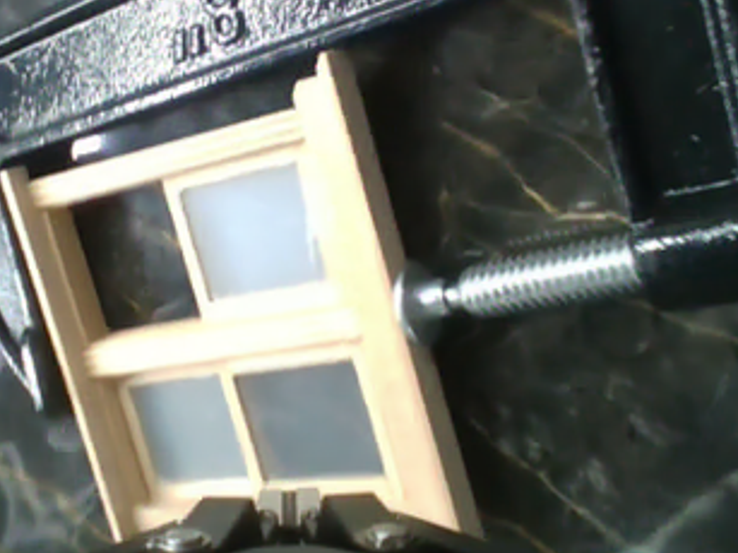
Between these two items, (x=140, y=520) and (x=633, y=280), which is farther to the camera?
(x=140, y=520)

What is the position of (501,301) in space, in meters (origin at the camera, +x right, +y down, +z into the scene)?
(0.036, 0.007, 0.299)

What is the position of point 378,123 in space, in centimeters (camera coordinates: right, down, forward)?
(0.3, -4.6, 32.2)

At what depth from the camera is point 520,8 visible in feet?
0.958

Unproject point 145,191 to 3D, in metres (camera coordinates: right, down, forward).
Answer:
(-0.078, -0.030, 0.373)

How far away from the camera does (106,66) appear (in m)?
0.352

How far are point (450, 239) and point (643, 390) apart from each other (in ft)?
0.223

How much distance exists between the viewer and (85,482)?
16.75 inches

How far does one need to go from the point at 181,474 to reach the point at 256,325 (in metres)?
0.079

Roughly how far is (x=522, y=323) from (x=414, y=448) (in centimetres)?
4.9

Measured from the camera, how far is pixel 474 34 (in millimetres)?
300

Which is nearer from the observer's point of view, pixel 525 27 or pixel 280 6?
pixel 525 27

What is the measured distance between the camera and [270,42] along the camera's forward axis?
31.9 centimetres

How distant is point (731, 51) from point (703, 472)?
116 millimetres

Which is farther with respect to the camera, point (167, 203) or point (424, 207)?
point (167, 203)

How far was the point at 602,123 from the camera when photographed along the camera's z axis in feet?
0.883

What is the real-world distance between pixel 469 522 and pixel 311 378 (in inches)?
2.64

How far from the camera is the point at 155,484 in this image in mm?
404

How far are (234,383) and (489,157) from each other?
122 mm

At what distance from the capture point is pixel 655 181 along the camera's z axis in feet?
0.895

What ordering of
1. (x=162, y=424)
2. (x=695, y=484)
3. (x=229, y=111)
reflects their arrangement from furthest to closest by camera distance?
(x=162, y=424)
(x=229, y=111)
(x=695, y=484)

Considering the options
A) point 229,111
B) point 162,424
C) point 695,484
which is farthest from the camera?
point 162,424

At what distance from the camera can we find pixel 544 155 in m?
0.301
